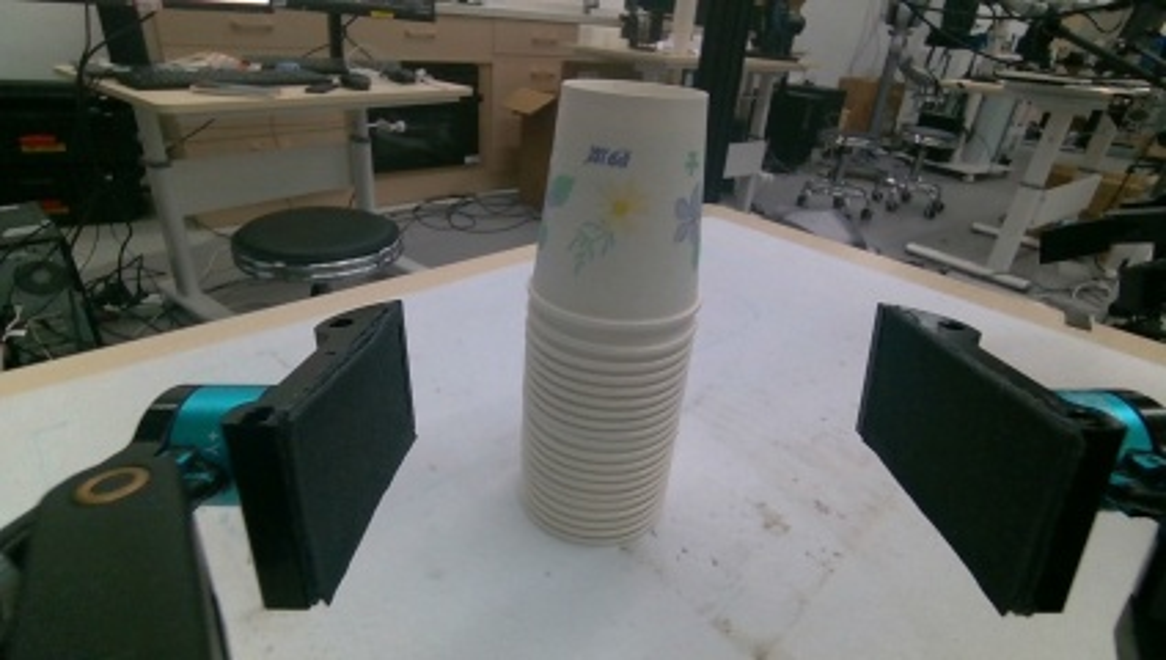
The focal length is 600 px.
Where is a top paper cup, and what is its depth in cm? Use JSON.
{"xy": [617, 262], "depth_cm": 21.5}
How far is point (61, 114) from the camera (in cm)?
198.4
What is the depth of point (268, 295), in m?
1.83
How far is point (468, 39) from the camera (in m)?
2.65
